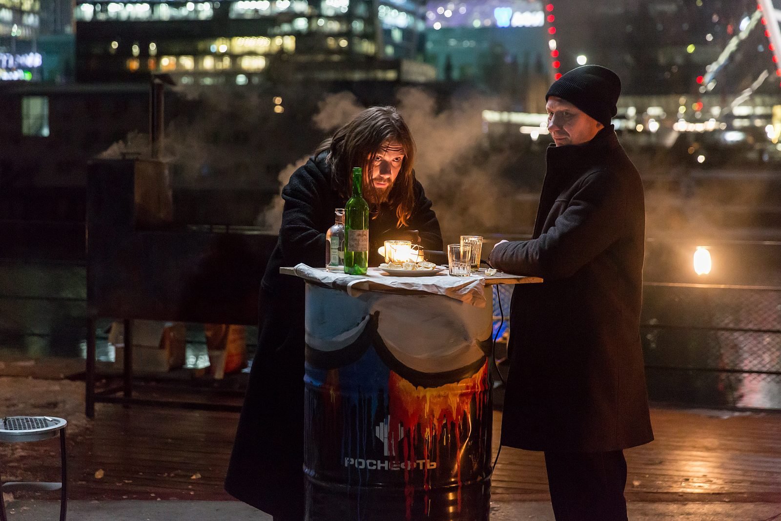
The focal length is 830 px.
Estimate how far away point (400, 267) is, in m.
2.84
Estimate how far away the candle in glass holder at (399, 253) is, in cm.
286.5
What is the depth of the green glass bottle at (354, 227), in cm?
280.3
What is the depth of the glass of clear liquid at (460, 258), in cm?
287.1
